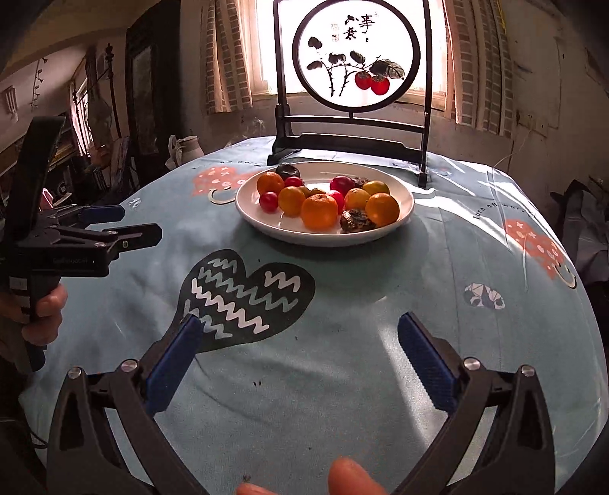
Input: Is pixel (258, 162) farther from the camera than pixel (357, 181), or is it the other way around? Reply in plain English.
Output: My answer is pixel (258, 162).
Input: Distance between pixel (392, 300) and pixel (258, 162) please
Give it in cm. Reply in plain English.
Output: Approximately 46.5 cm.
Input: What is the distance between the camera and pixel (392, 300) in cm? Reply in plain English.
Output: That's 20.0 cm.
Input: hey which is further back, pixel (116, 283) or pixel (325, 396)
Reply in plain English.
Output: Pixel (116, 283).
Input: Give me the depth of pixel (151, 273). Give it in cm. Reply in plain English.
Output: Approximately 24.8 cm.
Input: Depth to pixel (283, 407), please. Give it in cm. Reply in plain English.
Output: About 13.4 cm.
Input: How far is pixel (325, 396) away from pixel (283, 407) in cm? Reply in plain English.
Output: About 3.0 cm apart.
